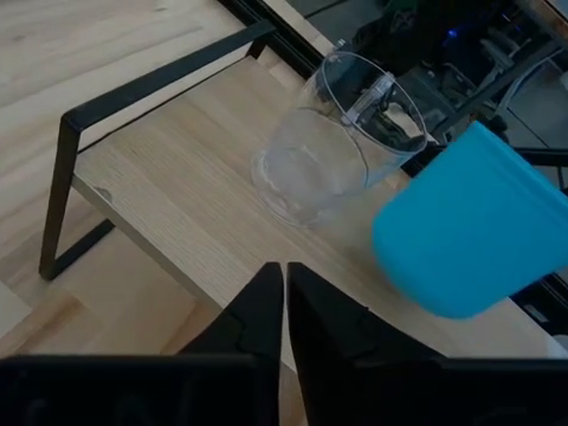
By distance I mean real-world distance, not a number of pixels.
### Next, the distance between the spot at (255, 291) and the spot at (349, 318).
It comes to 2.2 centimetres.

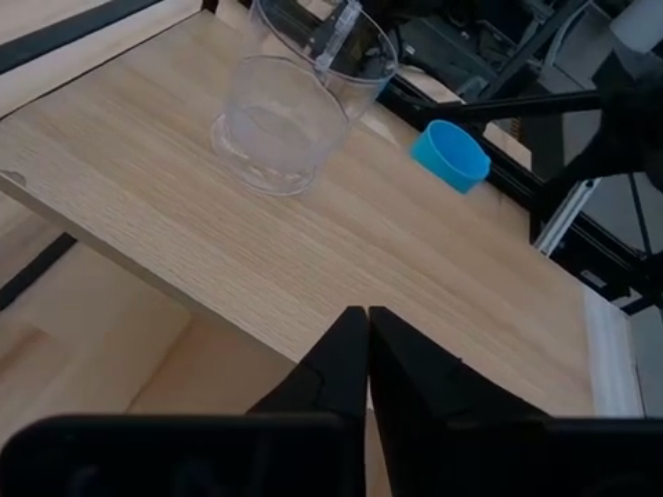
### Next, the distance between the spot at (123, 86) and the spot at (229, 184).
It comes to 7.8 centimetres.

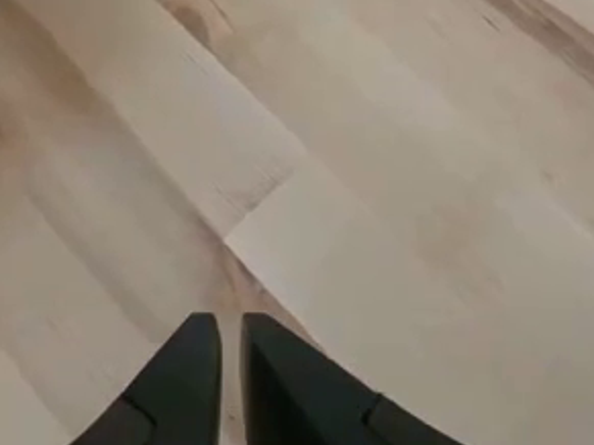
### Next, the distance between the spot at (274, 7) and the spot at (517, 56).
It comes to 8.9 centimetres.

